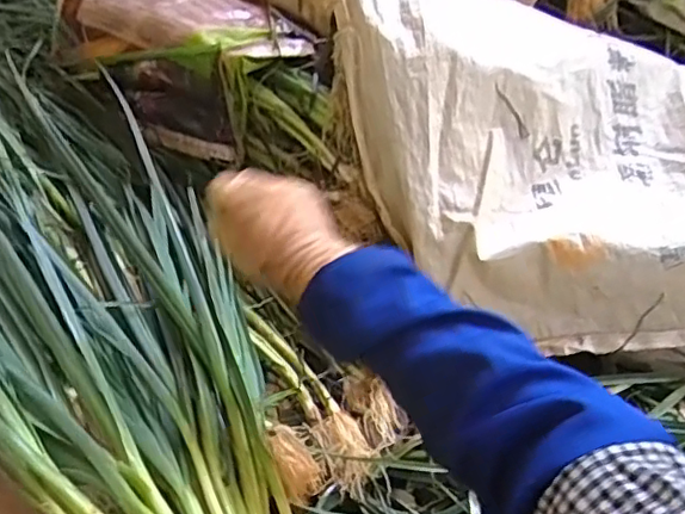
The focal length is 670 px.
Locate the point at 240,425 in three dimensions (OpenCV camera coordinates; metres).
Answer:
(-0.085, 0.141, 0.551)

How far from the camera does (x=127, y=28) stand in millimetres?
917

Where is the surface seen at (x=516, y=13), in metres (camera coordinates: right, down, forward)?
(0.213, -0.290, 0.858)

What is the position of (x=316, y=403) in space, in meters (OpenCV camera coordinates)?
(-0.029, 0.170, 0.758)

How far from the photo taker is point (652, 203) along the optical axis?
0.859 metres

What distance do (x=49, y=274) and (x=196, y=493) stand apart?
303mm

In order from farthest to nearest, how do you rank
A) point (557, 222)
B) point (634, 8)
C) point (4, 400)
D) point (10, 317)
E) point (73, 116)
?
point (634, 8)
point (73, 116)
point (557, 222)
point (10, 317)
point (4, 400)

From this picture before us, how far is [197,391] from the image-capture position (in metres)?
0.583

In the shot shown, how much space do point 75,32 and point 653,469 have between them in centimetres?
93.0

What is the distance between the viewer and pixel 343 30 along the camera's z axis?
76.2 centimetres

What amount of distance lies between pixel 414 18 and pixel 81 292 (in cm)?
44.8

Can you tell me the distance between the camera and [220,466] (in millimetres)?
512

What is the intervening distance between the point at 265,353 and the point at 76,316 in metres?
0.208

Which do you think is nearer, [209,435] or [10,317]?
[209,435]

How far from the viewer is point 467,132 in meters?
0.784

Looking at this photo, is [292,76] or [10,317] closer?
[10,317]

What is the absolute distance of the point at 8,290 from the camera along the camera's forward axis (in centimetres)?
65.5

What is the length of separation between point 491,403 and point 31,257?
504 millimetres

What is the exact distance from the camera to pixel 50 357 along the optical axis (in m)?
0.596

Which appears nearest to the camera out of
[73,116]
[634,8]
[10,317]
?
[10,317]

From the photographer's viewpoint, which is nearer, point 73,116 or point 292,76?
point 292,76

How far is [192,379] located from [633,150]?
62.8cm

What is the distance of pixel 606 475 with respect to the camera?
331mm
